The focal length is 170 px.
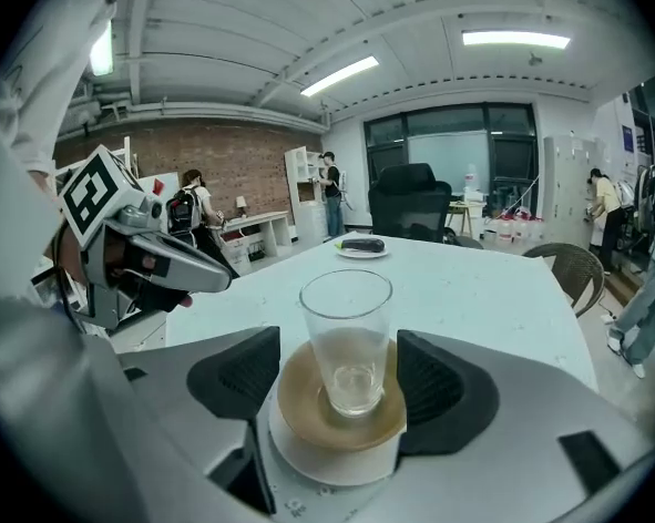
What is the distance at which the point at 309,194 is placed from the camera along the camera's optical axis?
12.082 ft

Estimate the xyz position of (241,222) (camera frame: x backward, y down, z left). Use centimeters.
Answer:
(-222.8, -54.6, 124.1)

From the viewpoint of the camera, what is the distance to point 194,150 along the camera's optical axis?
1893 millimetres

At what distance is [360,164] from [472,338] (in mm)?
3992

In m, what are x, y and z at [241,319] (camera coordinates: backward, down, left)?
(-0.291, 0.110, 0.161)

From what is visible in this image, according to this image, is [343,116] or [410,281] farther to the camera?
[343,116]

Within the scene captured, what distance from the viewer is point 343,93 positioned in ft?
7.527

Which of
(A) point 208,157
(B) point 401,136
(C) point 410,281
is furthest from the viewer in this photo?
(B) point 401,136

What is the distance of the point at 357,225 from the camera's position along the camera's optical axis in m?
4.030

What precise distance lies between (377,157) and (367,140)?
49.6 centimetres

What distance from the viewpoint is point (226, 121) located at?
2.082m

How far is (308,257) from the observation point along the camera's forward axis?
1.765ft

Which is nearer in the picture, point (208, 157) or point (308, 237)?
point (208, 157)

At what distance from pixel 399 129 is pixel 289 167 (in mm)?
2495

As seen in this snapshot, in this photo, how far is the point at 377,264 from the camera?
0.433 m

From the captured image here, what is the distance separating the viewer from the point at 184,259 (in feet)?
0.420

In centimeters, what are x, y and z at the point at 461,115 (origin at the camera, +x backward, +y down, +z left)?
(-188.9, -267.4, -247.2)

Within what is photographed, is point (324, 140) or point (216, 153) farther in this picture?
point (324, 140)

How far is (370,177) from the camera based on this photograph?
11.842 ft

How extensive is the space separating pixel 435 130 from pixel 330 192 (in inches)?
97.01

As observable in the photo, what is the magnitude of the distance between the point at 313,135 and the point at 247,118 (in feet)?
5.842

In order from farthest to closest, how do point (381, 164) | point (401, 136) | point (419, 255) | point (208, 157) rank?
point (381, 164)
point (401, 136)
point (208, 157)
point (419, 255)

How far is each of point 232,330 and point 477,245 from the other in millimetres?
763
